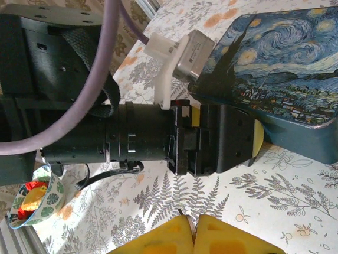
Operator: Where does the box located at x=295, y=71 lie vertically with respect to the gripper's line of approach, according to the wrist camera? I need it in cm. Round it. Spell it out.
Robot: Four centimetres up
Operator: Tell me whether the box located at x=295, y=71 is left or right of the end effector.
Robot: Right
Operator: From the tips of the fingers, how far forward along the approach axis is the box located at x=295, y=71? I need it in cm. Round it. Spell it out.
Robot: Fourteen centimetres
